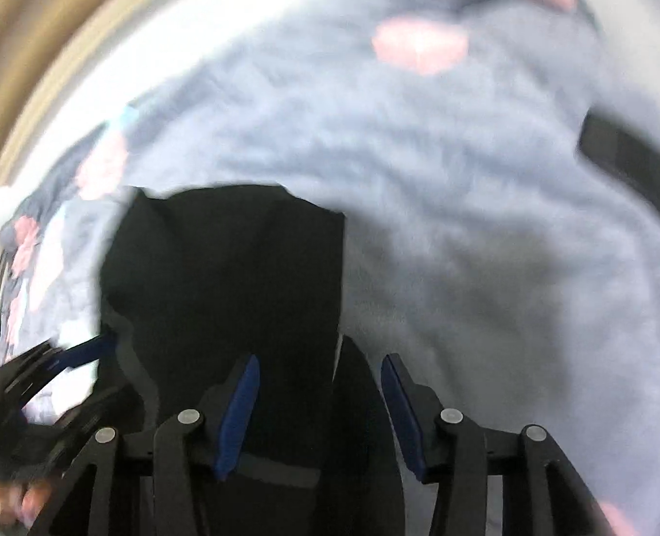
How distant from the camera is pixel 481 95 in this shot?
0.259m

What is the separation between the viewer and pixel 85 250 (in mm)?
440

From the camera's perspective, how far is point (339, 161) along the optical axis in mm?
294

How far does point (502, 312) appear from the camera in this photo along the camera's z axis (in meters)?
0.198

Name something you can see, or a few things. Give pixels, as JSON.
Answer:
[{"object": "phone", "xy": [638, 172]}, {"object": "garment", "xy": [234, 269]}]

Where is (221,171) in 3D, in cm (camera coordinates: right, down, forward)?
(-13.9, -12.6, 35.5)

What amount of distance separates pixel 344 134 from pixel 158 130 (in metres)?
0.406

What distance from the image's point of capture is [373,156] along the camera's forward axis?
0.928 feet

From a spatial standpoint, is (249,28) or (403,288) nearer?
(403,288)

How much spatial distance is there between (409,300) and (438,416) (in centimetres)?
15.9

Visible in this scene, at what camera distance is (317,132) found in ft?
1.036

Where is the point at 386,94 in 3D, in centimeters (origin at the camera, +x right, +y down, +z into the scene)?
(6.7, -20.2, 30.3)

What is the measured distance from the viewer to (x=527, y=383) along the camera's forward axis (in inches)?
6.83

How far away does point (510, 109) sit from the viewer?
24.2cm

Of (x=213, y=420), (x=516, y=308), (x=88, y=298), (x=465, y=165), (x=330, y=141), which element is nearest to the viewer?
(x=213, y=420)

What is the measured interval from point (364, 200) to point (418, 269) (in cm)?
8.3

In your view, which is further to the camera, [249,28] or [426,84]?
[249,28]

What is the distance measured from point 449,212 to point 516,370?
13.9 centimetres
